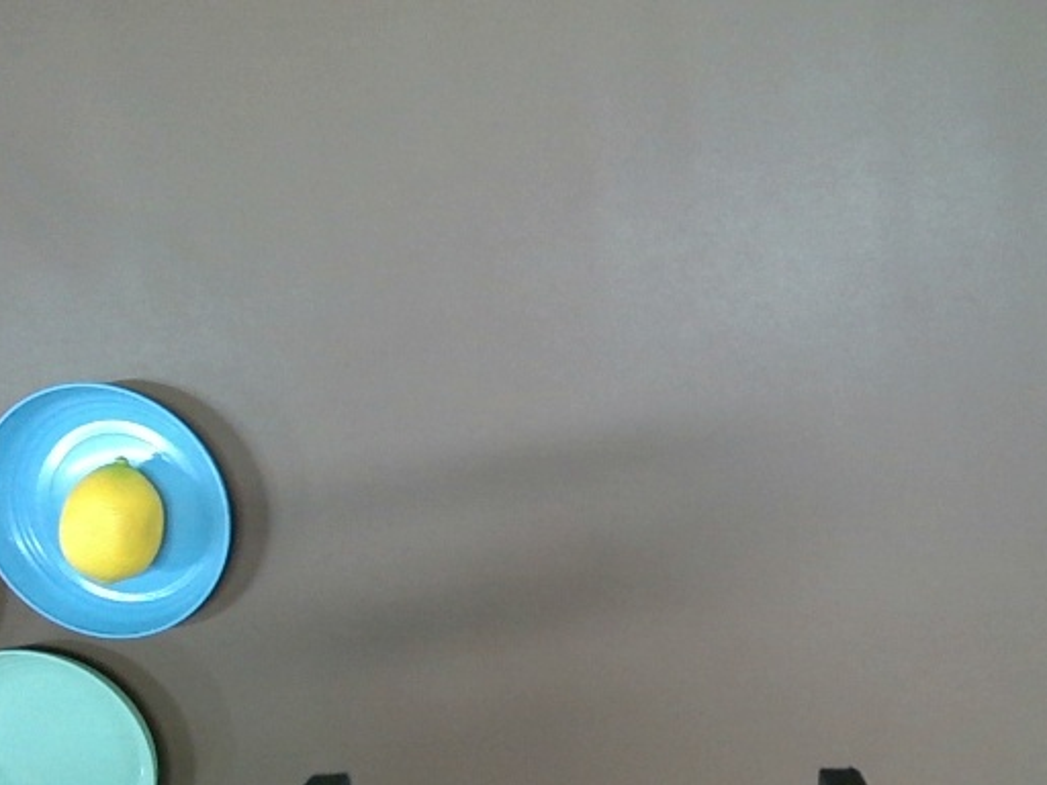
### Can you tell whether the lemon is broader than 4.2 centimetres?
Yes

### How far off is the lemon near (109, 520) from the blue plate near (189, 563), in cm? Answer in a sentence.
My estimate is 7 centimetres.

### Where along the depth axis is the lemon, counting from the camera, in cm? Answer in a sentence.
The depth is 56 centimetres.

